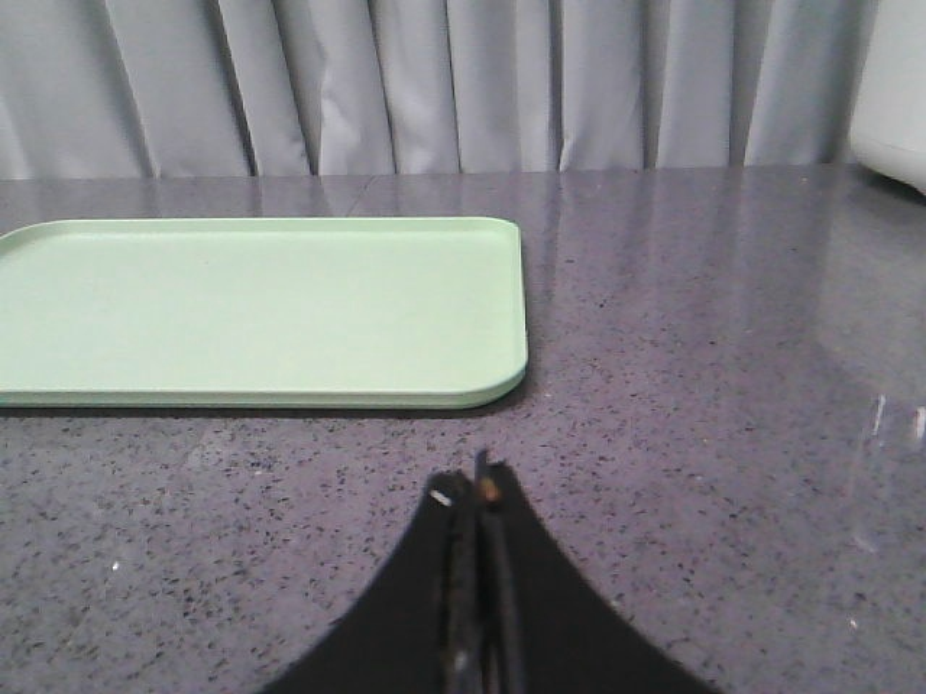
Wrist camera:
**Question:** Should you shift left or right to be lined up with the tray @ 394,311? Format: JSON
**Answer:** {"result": "left"}

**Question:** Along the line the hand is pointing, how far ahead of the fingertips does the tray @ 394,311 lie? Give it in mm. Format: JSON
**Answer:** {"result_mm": 285}

